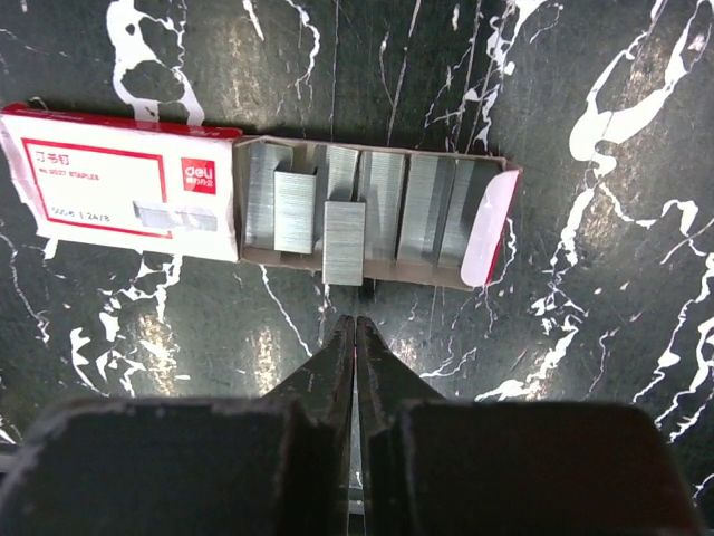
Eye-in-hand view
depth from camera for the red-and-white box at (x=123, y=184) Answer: Roughly 12.8 centimetres from the viewpoint.
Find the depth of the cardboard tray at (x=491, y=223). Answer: It's about 12.4 centimetres away.
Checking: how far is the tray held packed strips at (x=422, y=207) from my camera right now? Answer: The tray held packed strips at (x=422, y=207) sit about 13.5 centimetres away.
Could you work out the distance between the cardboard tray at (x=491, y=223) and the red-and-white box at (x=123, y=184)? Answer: I get 10.8 centimetres.
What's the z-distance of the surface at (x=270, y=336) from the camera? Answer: It's about 17.0 centimetres away.
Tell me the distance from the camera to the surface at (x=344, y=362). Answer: 10.1 centimetres from the camera.
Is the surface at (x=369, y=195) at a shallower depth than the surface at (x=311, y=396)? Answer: No
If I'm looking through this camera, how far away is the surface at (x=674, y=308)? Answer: Somewhere near 14.7 centimetres.
